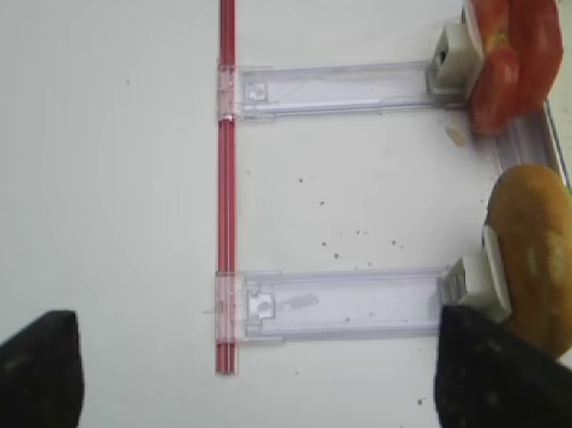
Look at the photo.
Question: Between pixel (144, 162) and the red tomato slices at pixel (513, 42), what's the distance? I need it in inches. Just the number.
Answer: 8.6

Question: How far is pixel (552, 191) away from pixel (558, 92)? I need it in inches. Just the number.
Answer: 5.9

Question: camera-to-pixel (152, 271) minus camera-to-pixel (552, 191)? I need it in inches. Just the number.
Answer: 3.3

